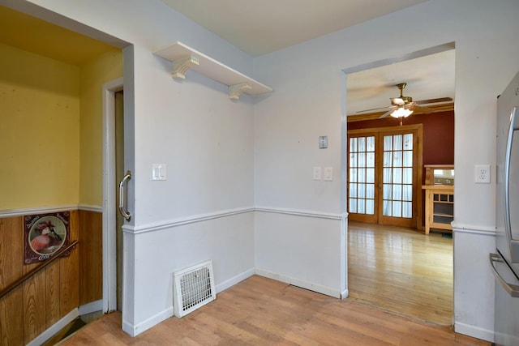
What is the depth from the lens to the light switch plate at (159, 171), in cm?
203.4
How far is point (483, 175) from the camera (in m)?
1.823
